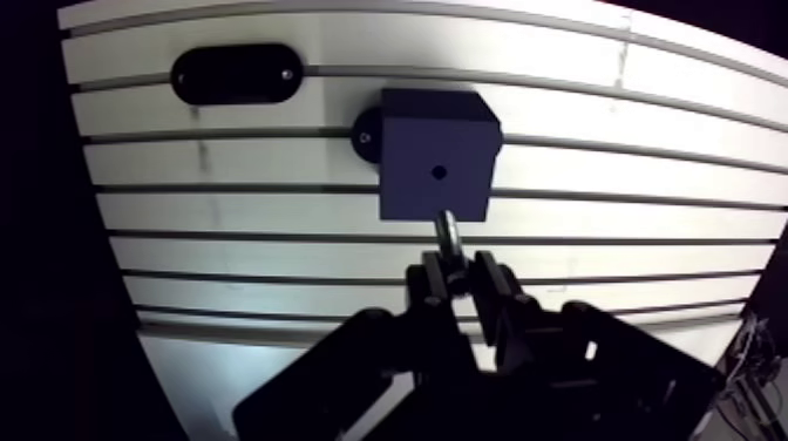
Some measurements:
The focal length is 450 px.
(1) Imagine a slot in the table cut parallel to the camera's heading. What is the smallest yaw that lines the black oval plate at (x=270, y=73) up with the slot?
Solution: About 82°
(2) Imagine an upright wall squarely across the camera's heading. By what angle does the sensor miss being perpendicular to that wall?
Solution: About 32°
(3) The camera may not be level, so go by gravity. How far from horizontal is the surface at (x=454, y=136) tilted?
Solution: About 1°
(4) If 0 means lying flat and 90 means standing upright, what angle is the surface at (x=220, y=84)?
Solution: About 6°
